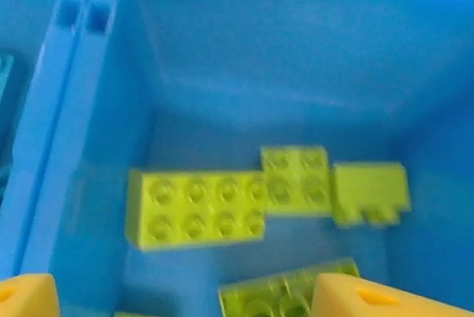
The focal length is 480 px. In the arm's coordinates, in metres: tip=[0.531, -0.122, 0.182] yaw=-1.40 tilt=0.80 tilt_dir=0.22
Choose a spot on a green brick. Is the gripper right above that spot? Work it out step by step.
Green brick: pixel (265, 310)
Where the gripper would land: (200, 300)
Gap right in the picture ≈ 0.029 m
Gap up in the picture ≈ -0.004 m
Picture right, in the arm's axes = (cos(yaw), sin(yaw)) = (cos(-1.40), sin(-1.40)) = (0.170, -0.985)
Picture up, in the arm's axes = (-sin(yaw), cos(yaw)) = (0.985, 0.170)
Move = gap right × picture right + gap up × picture up = 0.029 × (0.170, -0.985) + (-0.004) × (0.985, 0.170) = (0.001, -0.029) m
Target = tip + move = (0.531, -0.122) + (0.001, -0.029) = (0.532, -0.151) m
Length of the move = √(0.001² + (-0.029)²) = 0.029 m
Lined up (within 0.02 m)? 0.029 ≥ 0.02, so no
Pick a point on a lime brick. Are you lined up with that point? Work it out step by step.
Lime brick: pixel (177, 210)
Where the gripper would land: (200, 300)
Gap right in the picture ≈ -0.009 m
Gap up in the picture ≈ 0.037 m
Picture right, in the arm's axes = (cos(yaw), sin(yaw)) = (cos(-1.40), sin(-1.40)) = (0.170, -0.985)
Picture up, in the arm's axes = (-sin(yaw), cos(yaw)) = (0.985, 0.170)
Move = gap right × picture right + gap up × picture up = -0.009 × (0.170, -0.985) + 0.037 × (0.985, 0.170) = (0.035, 0.015) m
Target = tip + move = (0.531, -0.122) + (0.035, 0.015) = (0.566, -0.107) m
Length of the move = √(0.035² + 0.015²) = 0.038 m
Lined up (within 0.02 m)? 0.038 ≥ 0.02, so no
